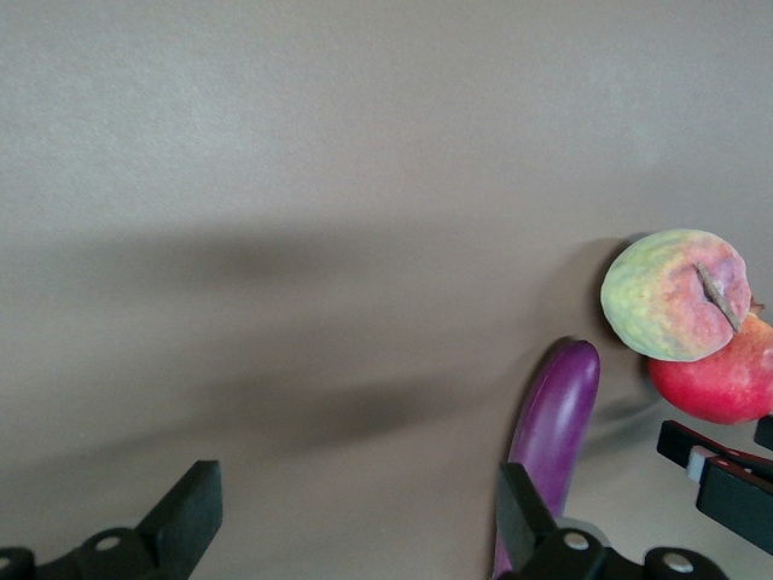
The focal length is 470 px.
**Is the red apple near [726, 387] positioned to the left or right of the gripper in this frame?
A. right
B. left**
A. right

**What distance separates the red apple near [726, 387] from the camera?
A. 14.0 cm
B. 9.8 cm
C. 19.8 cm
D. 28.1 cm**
D. 28.1 cm

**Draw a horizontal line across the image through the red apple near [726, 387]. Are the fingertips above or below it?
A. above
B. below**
B. below

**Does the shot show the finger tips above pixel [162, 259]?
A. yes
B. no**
B. no

